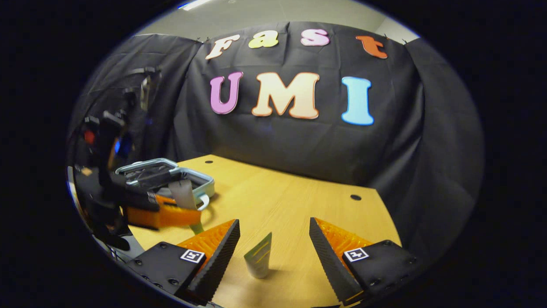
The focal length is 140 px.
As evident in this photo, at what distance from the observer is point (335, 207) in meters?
0.46

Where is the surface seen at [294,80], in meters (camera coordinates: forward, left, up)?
(0.668, -0.116, 0.463)

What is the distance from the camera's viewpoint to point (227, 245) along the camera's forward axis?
0.10m

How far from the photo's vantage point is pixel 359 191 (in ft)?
1.92

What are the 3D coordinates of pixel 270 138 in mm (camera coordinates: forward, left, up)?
(772, 15, 98)

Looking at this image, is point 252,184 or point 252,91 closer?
point 252,184

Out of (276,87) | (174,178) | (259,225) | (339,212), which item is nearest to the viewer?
(259,225)

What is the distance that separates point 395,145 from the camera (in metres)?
0.55

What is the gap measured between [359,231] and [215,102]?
3.488 ft

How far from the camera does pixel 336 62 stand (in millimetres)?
569

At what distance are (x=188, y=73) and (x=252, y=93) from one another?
2.229 feet

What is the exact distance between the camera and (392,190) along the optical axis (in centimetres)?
58.2

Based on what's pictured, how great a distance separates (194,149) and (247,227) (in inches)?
34.46

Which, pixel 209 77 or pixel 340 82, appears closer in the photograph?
pixel 340 82

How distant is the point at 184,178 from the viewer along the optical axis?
0.52 metres

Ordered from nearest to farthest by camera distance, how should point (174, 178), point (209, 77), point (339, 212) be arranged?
1. point (339, 212)
2. point (174, 178)
3. point (209, 77)

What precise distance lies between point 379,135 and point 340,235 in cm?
70.3

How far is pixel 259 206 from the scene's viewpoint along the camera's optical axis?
45.6 cm

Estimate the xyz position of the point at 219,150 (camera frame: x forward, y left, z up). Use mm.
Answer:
(920, 377, 31)

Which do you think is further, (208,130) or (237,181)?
(208,130)

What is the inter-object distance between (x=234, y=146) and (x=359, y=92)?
811 mm

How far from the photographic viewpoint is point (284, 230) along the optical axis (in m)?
0.34

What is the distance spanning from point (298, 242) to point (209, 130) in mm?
907
